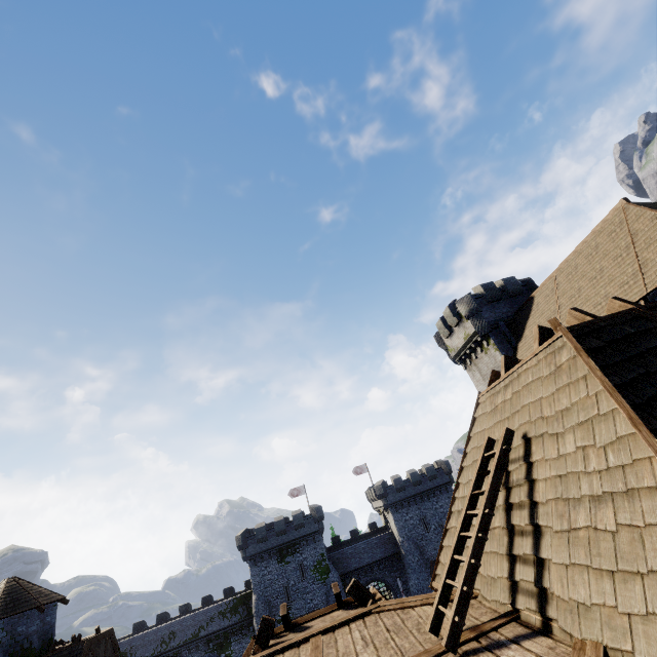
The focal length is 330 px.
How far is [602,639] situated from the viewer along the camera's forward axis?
3062 millimetres

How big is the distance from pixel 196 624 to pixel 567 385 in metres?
55.3

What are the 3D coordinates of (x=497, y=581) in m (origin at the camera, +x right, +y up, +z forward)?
(2.56, -3.83, 4.97)

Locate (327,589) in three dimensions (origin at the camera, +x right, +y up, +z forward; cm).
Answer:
(-6, -3281, 4125)

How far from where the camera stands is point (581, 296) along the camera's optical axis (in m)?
19.7

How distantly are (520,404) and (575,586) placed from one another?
2.59 meters

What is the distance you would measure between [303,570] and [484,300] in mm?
39795

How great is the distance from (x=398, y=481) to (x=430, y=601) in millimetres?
45192

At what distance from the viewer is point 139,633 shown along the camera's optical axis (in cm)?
4106

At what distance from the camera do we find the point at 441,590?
4762mm

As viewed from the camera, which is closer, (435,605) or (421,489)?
(435,605)

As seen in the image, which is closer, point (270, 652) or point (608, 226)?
point (270, 652)

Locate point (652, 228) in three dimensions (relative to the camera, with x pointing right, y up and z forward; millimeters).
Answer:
(15405, 4761, 15625)

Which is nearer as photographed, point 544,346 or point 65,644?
point 544,346

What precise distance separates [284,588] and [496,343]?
129ft

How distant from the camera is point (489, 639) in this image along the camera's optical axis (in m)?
4.05

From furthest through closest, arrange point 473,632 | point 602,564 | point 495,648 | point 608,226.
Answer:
point 608,226
point 473,632
point 495,648
point 602,564

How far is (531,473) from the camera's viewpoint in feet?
15.7

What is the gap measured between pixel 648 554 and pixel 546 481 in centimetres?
160

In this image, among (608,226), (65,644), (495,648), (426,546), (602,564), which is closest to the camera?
(602,564)

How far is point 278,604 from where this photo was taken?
40.4 meters

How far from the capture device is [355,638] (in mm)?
5598

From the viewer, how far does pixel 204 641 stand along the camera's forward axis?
40.6 m
